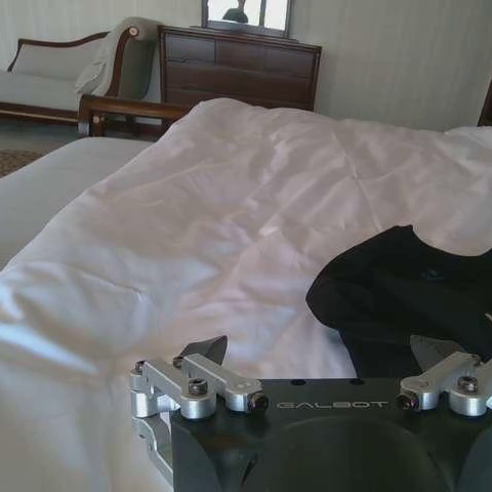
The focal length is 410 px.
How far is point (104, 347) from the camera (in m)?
0.357
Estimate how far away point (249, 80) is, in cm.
292.8
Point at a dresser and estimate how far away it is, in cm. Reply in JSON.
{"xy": [206, 64], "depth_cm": 286.6}
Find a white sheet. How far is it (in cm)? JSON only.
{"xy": [204, 241], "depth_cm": 54.2}
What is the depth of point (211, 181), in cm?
74.8
